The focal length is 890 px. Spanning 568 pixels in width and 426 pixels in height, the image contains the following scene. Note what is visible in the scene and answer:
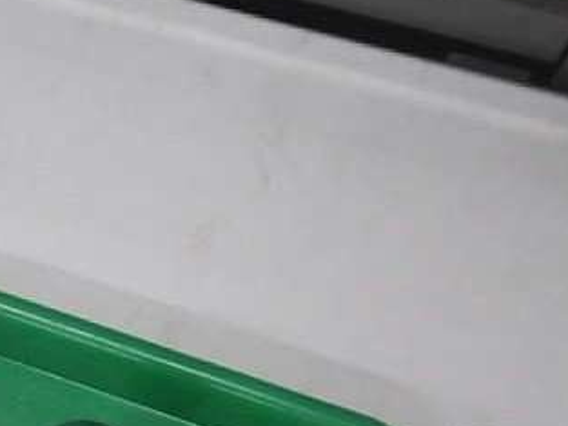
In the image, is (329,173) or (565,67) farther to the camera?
(565,67)

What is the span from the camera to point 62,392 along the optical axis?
0.36 metres

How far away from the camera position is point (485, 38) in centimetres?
44.7

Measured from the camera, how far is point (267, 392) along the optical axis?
0.34 m

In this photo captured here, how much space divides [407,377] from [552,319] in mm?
69

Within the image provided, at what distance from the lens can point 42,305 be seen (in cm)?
35.2

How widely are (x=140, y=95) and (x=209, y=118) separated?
0.04 meters

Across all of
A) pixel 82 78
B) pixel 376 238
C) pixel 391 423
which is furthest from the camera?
pixel 82 78

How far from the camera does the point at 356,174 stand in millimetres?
422

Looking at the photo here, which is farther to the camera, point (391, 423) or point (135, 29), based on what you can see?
point (135, 29)

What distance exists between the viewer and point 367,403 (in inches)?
14.65

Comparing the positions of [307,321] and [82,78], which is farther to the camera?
[82,78]

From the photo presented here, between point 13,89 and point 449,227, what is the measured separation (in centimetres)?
21.6

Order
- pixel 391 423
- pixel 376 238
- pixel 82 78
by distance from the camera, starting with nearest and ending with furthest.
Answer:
pixel 391 423 → pixel 376 238 → pixel 82 78

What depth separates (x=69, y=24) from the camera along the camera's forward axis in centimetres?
44.8

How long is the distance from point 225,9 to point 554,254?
19.7 centimetres

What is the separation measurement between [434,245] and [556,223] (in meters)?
0.06

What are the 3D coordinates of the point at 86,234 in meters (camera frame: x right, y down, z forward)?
(-0.089, 0.010, 0.395)

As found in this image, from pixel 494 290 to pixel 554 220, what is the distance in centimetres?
4.6

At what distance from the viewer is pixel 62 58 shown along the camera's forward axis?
1.441 ft

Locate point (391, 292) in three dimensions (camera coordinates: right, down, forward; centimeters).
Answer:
(4.6, 3.5, 39.6)

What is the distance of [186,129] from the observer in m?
0.43

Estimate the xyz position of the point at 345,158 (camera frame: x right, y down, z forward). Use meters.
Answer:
(0.028, -0.025, 0.426)
